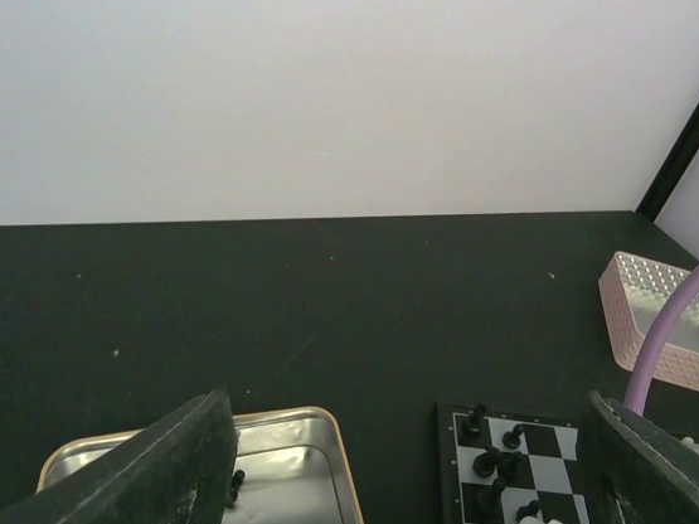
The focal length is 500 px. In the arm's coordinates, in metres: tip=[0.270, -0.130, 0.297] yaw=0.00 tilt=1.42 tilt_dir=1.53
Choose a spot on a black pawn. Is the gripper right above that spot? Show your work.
Black pawn: at (510, 438)
Spot straight below the gripper: below the image
Offset right in the image ≈ 0.149 m
Offset up in the image ≈ 0.197 m
Image right, in the arm's axes = (cos(yaw), sin(yaw)) = (cos(0.00), sin(0.00)) = (1.000, 0.000)
Image up, in the arm's axes = (-sin(yaw), cos(yaw)) = (0.000, 1.000)
Move = offset right × image right + offset up × image up = 0.149 × (1.000, 0.000) + 0.197 × (0.000, 1.000) = (0.149, 0.197) m
New position = tip + move = (0.270, -0.130) + (0.149, 0.197) = (0.419, 0.067) m
Length of the move = √(0.149² + 0.197²) = 0.247 m
Lined up (within 0.02 m)? 0.247 ≥ 0.02, so no
